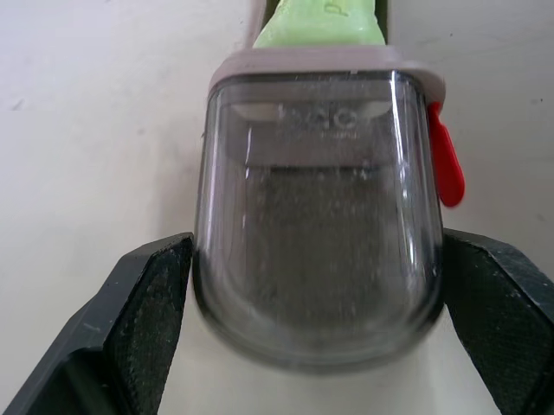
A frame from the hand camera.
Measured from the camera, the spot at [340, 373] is 0.082 metres away.
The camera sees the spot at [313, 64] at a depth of 0.094 metres.
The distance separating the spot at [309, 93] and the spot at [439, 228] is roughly 0.049 metres.
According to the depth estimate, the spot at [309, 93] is 0.093 metres from the camera.
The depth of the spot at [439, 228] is 0.085 metres.
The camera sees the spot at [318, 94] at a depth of 0.093 metres.
